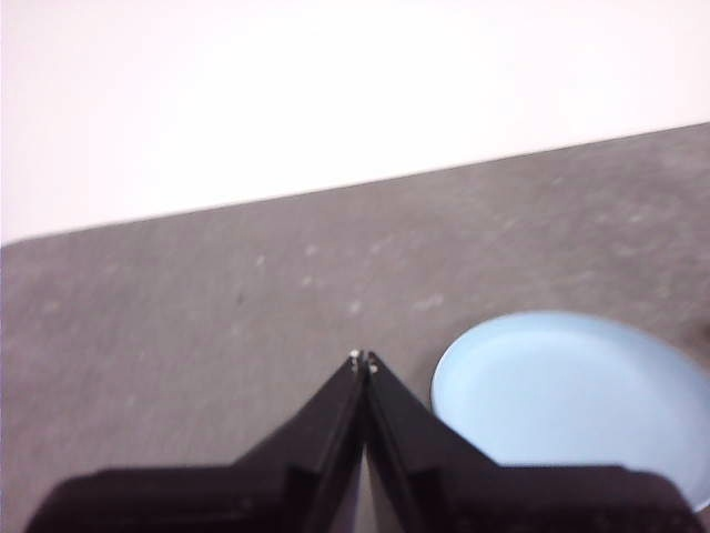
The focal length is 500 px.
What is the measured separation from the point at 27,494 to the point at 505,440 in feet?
1.124

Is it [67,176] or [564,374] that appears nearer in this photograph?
[564,374]

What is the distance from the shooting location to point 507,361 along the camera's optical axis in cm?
42.9

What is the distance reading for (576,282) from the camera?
536mm

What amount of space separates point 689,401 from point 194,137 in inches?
26.02

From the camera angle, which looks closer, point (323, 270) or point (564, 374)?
point (564, 374)

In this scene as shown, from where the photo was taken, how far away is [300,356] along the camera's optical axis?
1.522 ft

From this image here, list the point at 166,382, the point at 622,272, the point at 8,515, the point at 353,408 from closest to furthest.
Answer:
the point at 353,408 → the point at 8,515 → the point at 166,382 → the point at 622,272

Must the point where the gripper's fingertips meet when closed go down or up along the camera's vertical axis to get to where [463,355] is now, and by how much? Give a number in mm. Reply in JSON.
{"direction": "down", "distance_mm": 47}

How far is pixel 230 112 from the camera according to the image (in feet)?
2.364

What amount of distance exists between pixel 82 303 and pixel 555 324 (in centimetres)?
50.0

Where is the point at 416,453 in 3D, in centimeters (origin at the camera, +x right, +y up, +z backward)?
(0.9, -3.0, -8.2)

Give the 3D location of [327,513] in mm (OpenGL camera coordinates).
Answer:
(-6, -39, -80)

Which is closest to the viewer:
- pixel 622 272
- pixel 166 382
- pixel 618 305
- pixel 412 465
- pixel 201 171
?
pixel 412 465

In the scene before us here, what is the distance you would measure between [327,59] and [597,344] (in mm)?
528

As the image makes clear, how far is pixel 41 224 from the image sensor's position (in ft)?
2.379

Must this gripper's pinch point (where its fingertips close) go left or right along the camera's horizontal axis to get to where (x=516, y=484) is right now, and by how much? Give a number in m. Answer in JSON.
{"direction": "right", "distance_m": 0.017}

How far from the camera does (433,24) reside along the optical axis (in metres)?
0.739

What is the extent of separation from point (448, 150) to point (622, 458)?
0.596 meters

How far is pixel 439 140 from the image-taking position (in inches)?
32.61

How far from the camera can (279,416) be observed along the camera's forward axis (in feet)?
1.324

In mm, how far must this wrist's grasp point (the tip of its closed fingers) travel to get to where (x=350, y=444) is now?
35

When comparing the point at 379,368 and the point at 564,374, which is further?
the point at 564,374

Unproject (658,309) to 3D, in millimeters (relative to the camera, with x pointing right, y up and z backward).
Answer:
(284, -40, -487)

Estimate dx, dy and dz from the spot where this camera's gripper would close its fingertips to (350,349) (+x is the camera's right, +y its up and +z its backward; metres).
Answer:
(-0.013, -0.049, -0.336)

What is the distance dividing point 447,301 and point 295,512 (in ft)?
1.551

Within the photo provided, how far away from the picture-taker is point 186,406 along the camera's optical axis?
42.1 centimetres
